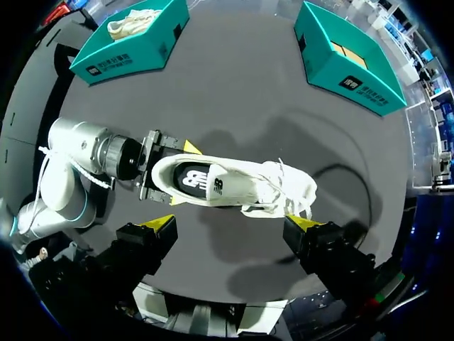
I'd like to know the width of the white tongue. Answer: 1.7 inches
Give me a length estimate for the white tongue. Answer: 2.8 inches
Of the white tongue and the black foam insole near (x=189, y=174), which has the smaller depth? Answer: the white tongue
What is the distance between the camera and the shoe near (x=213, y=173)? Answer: 8.3 inches
